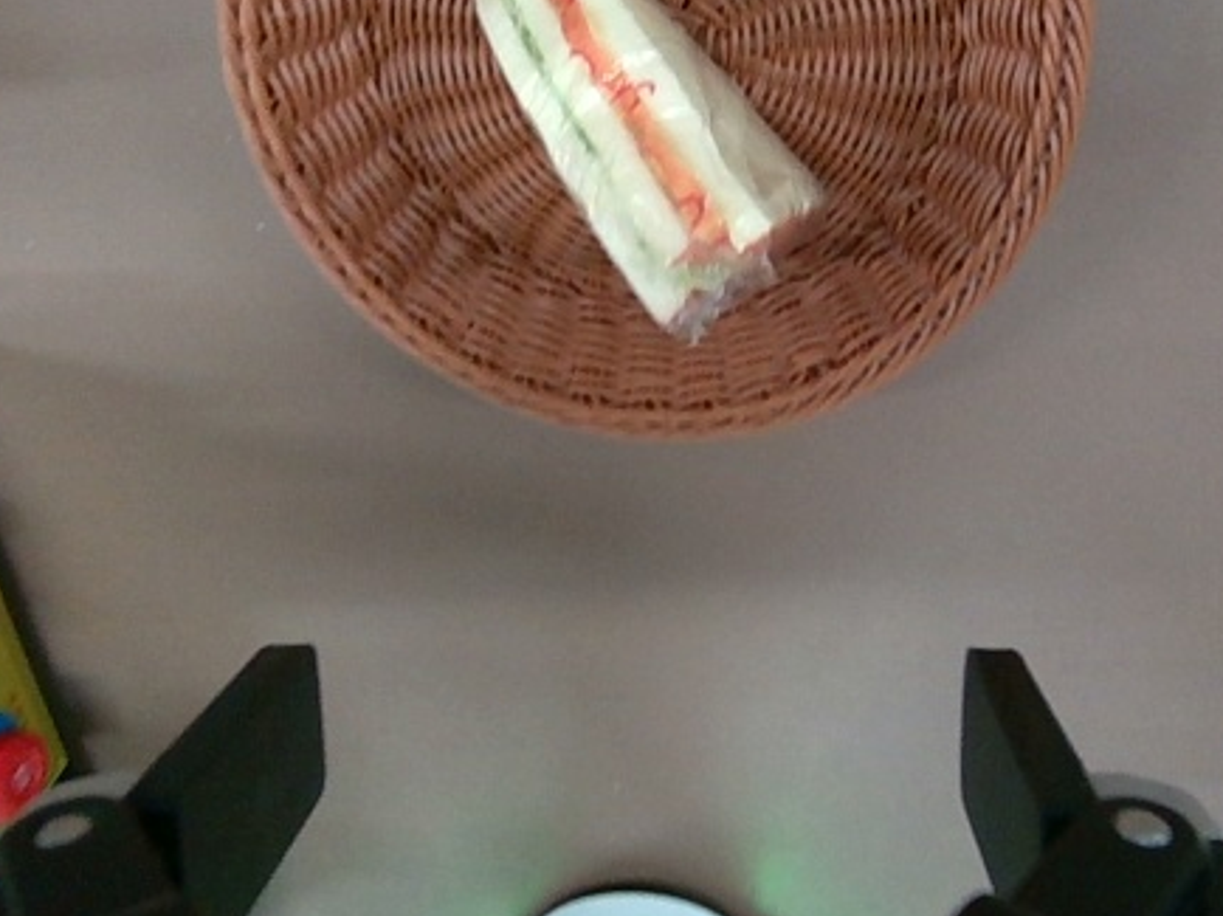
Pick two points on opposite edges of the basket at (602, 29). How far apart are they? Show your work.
Real span ≈ 28.8 cm
Endpoints: (224, 29), (1089, 29)
Span in the image = 1089 - 224 = 865 px
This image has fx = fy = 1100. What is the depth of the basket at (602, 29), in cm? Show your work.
Distance = focal length × real span / span in the image = 1100 × 28.8 / 865 = 36.6 cm
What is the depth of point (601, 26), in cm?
34.5
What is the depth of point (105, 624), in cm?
56.3
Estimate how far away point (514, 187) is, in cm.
43.4
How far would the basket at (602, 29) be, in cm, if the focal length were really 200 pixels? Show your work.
Distance = focal length × real span / span in the image = 200 × 28.8 / 865 = 6.7 cm
